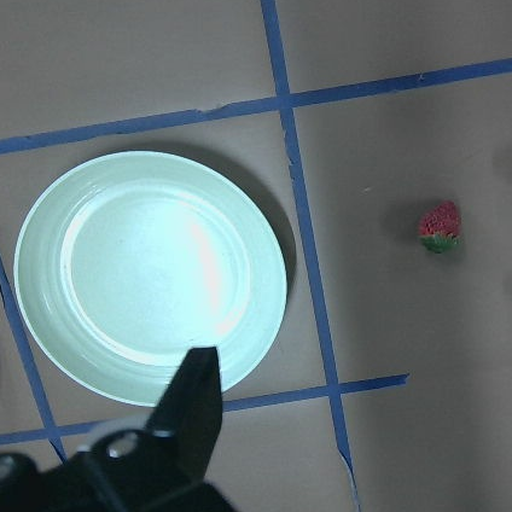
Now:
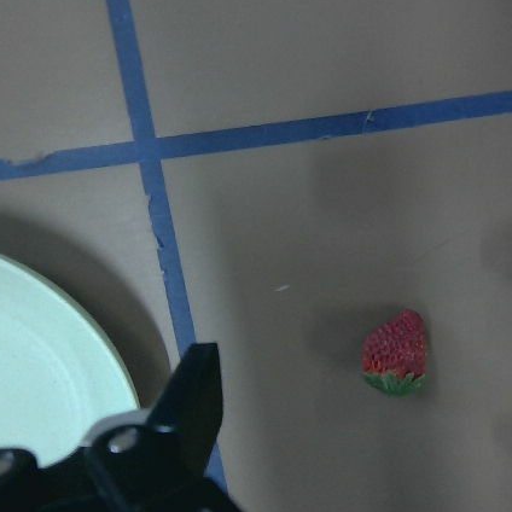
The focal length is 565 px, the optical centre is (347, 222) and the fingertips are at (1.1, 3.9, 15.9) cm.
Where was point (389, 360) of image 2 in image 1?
[437, 226]
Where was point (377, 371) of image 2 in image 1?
[430, 233]
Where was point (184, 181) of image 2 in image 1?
[306, 122]
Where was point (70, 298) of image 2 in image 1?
[242, 194]
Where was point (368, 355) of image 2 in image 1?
[424, 225]
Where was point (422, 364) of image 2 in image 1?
[457, 230]
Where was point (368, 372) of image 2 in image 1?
[424, 234]
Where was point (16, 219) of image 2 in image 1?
[202, 147]
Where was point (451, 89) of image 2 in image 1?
[471, 59]
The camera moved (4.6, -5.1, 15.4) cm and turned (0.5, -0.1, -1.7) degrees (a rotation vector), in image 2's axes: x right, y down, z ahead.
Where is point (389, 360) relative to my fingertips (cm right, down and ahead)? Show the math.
Same point in image 1: (437, 226)
Lens distortion: small
Without the rotation = (437, 226) rotated by (-0.5, 0.1, 1.7) degrees = (438, 234)
Shift in y = 234 - 360 = -126 px
Pixels from centre = 234 - 222 = 12 px
Depth = (focal length * move down - pixels from centre * move ahead) / shift = (565 * (-5.1) - 12 * 15.4) / (-126) = (-2881.5 - 184.8) / (-126) = -3066.3 / (-126) = 24.3 cm
Right of the camera = (x - centre x) * depth / focal length = (389 - 347) * 24.3 / 565 = 1.8 cm
Down from the camera = (y - centre y) * depth / focal length = (360 - 222) * 24.3 / 565 = 5.9 cm
From the fingertips = (right, down, depth) - fingertips = (1.8, 5.9, 24.3) - (1.1, 3.9, 15.9) = (0.7, 2.0, 8.4) cm
Between the fingers? no
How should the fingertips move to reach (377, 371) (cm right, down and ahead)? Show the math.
Same point in image 1: (430, 233)
Lens distortion: small
Without the rotation = (430, 233) rotated by (-0.5, 0.1, 1.7) degrees = (431, 240)
Shift in y = 240 - 371 = -131 px
Pixels from centre = 240 - 222 = 18 px
Depth = (focal length * move down - pixels from centre * move ahead) / shift = (565 * (-5.1) - 18 * 15.4) / (-131) = (-2881.5 - 277.2) / (-131) = -3158.7 / (-131) = 24.1 cm
Right of the camera = (x - centre x) * depth / focal length = (377 - 347) * 24.1 / 565 = 1.3 cm
Down from the camera = (y - centre y) * depth / focal length = (371 - 222) * 24.1 / 565 = 6.4 cm
From the fingertips = (right, down, depth) - fingertips = (1.3, 6.4, 24.1) - (1.1, 3.9, 15.9) = (0.2, 2.5, 8.2) cm
Between the fingers? no
